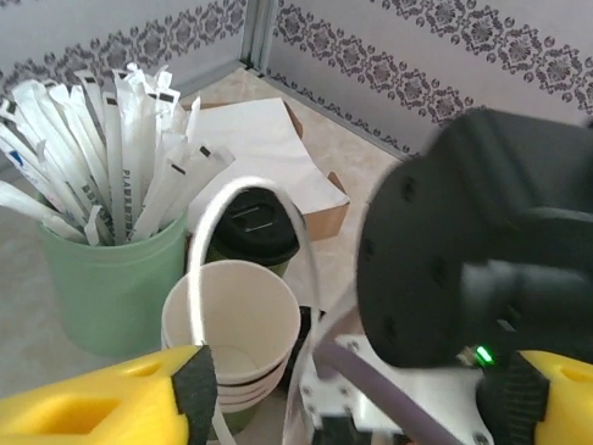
Question: Is the round black lid at (256, 233) positioned less than 80 cm from the arm's fingertips? Write 1 for yes and 0 for no.
Answer: 1

Question: Gripper needs to go left or right to reach the green cup at (112, 290)?
Answer: left

Question: How far does the hand have to reach forward to get level with the green cup at (112, 290) in centimetres? Roughly is fine.
Answer: 22

